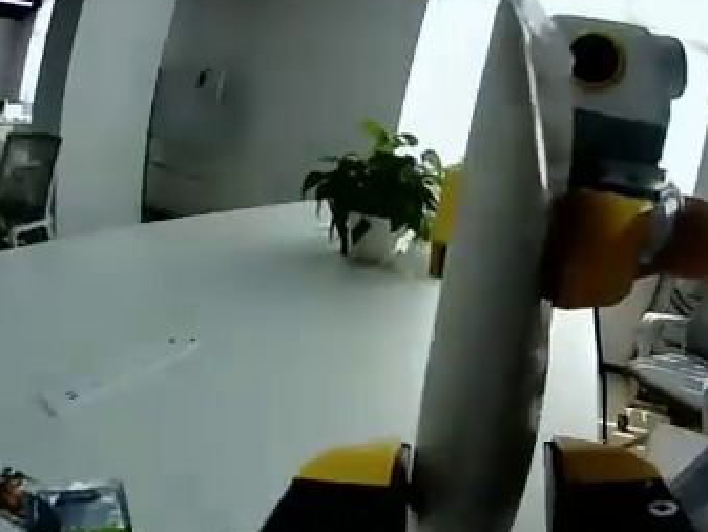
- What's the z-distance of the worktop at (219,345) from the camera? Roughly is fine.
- 65 cm
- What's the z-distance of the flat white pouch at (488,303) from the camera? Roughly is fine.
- 7 cm
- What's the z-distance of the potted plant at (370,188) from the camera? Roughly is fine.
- 107 cm
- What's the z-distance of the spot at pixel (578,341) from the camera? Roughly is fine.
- 82 cm
